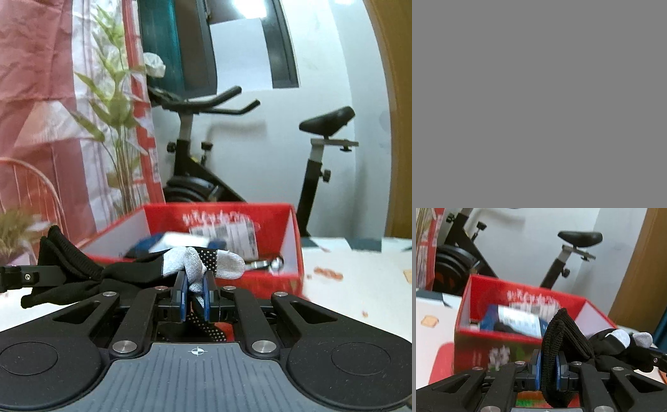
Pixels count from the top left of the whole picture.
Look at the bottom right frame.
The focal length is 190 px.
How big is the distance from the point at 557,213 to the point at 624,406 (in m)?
1.30

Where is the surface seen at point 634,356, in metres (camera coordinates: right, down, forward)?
(0.105, 0.053, 0.194)

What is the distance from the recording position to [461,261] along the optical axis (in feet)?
2.99

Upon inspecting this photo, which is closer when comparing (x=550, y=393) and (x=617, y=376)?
(x=617, y=376)

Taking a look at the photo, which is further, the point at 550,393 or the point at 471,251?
the point at 471,251

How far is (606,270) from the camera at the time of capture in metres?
1.02

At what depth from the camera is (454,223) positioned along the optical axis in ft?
2.75

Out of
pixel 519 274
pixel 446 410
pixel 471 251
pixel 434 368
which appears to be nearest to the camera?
pixel 446 410

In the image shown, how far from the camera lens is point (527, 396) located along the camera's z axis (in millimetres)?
290

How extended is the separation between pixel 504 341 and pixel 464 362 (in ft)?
0.21

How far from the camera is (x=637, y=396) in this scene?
0.06 metres

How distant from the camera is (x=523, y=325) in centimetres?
37.9

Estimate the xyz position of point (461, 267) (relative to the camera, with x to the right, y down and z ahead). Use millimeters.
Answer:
(-418, -221, 919)

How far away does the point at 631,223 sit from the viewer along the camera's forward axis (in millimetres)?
832

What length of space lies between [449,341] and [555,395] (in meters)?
0.33

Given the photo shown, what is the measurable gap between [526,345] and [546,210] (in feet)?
3.77

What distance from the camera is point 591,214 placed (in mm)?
1199

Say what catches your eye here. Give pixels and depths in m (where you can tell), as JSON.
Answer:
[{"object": "red strawberry box", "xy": [473, 322]}, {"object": "black glove", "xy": [565, 338], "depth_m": 0.146}]
